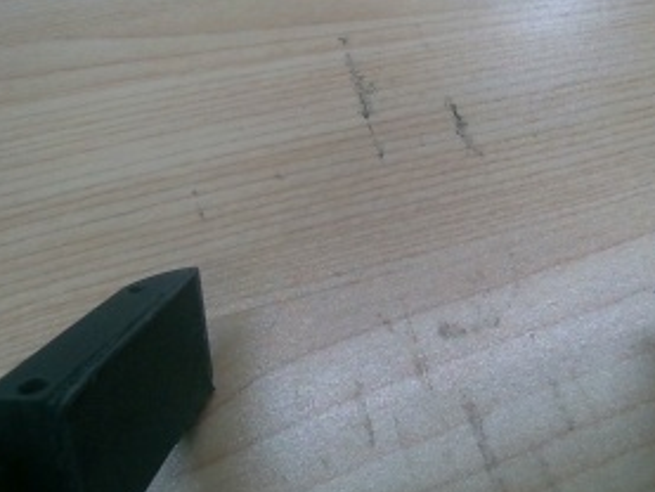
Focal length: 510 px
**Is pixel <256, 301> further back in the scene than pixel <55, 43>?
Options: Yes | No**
No

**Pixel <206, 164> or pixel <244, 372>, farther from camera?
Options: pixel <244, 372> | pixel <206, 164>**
pixel <206, 164>

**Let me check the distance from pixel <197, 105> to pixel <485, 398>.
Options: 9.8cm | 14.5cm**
9.8cm

